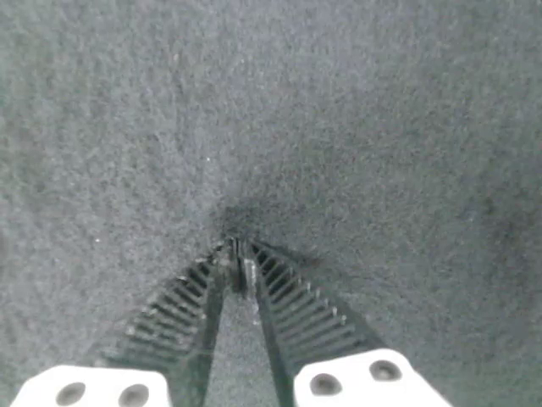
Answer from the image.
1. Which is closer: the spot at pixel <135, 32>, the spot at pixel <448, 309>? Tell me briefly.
The spot at pixel <135, 32>.
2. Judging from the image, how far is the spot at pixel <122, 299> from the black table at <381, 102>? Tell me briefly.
Around 11.0cm, point to point.
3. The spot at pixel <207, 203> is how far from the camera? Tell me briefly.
Close to 12.9cm.
